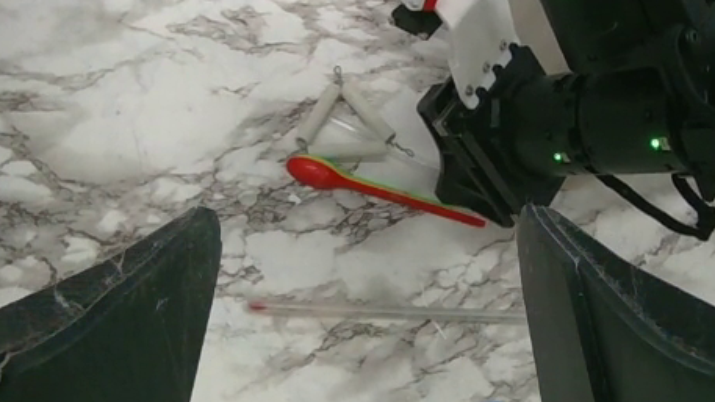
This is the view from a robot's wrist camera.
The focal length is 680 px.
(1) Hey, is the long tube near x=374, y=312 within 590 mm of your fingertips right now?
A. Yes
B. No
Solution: A. Yes
